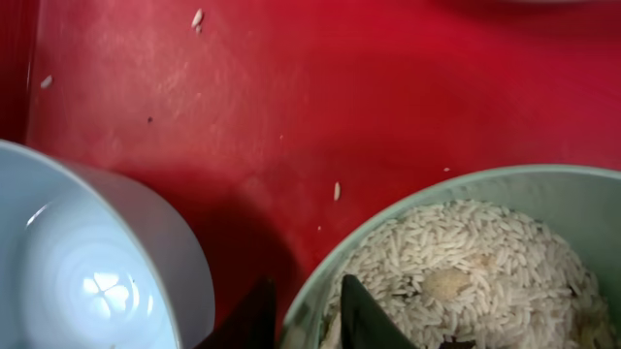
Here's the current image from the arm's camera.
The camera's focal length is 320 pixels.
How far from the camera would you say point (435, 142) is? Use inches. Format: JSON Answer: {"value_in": 4.4}
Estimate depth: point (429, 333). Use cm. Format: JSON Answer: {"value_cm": 10.4}
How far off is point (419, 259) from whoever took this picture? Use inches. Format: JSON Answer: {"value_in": 4.1}
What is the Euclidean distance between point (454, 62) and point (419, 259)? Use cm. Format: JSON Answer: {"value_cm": 7.0}
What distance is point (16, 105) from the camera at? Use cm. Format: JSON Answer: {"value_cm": 12.6}
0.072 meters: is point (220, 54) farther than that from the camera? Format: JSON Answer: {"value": true}
